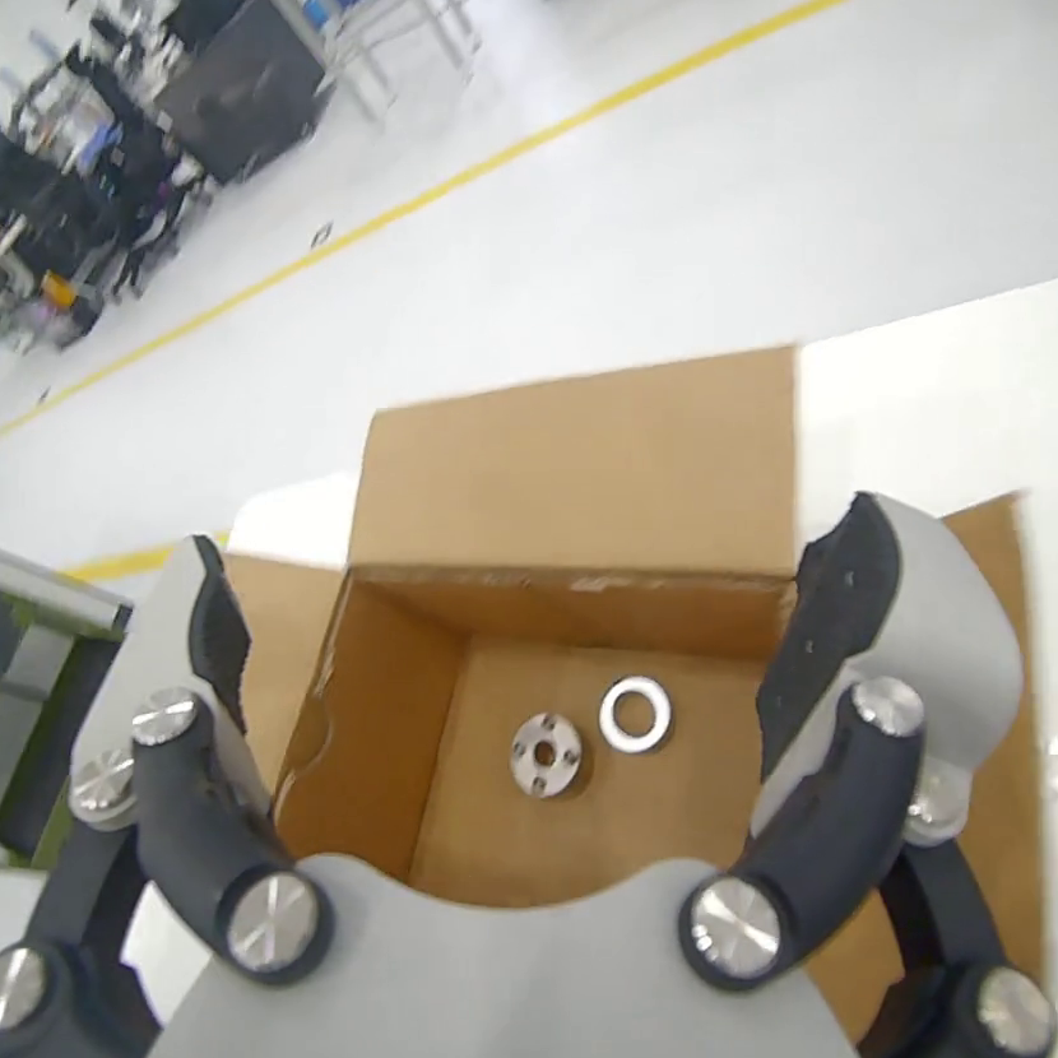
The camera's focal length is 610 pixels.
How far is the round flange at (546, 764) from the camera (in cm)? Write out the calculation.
Real size ≈ 5.9 cm
Endpoints: (546, 713), (546, 797)
Apparent size = 797 - 713 = 84 px
Distance from the camera = focal length · real size / apparent size = 610 · 5.9 / 84 = 42.8 cm
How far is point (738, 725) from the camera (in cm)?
40.1
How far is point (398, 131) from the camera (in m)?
2.946
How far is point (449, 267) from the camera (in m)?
2.115
